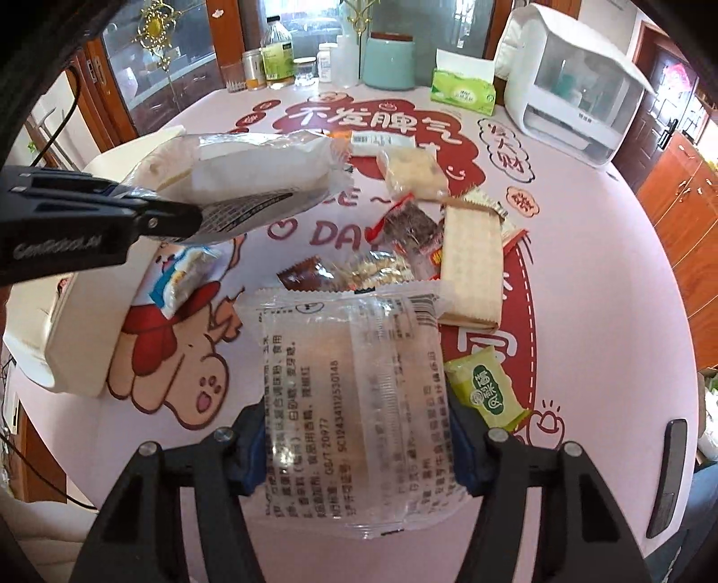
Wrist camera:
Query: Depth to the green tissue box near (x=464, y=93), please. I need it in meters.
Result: That's 0.379 meters.
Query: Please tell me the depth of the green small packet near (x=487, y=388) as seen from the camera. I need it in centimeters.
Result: Maybe 16.9 centimeters.
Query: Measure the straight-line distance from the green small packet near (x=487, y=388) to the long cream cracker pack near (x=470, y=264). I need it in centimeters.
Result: Best guess: 10.1 centimeters.
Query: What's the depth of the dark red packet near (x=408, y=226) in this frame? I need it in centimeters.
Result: Depth: 22.6 centimeters.
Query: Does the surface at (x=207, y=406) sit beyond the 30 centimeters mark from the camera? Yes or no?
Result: No.
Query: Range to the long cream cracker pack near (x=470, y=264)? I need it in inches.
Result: Its depth is about 8.4 inches.
